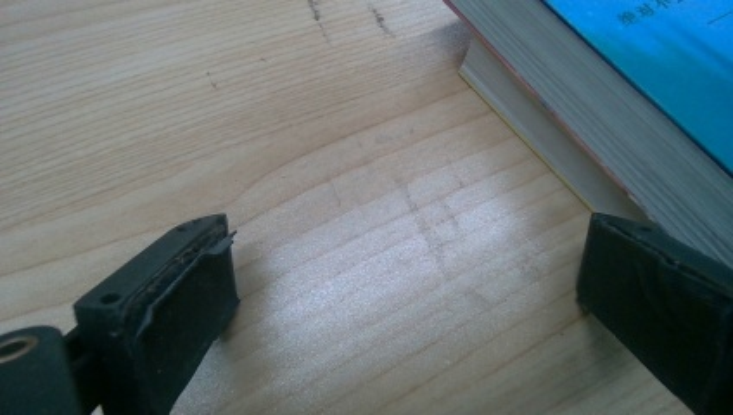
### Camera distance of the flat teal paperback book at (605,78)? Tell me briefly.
It's roughly 83 millimeters from the lens.

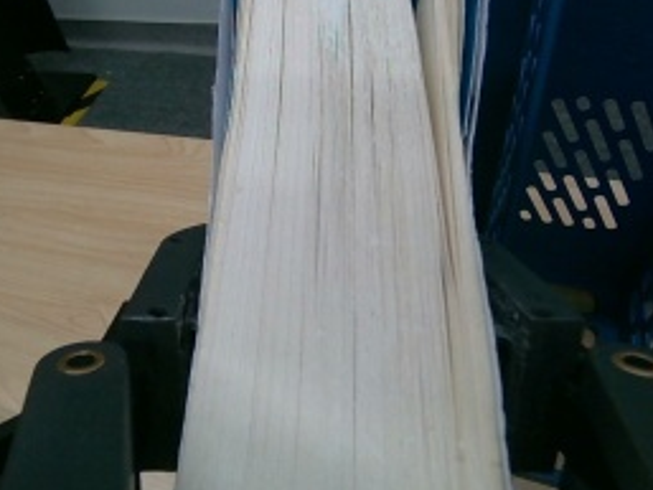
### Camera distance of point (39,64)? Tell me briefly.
It's roughly 1643 millimeters from the lens.

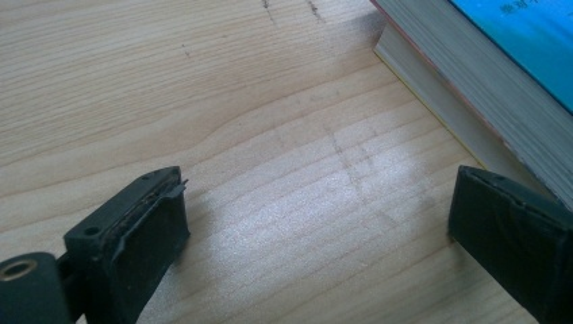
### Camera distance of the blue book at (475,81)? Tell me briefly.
It's roughly 94 millimeters from the lens.

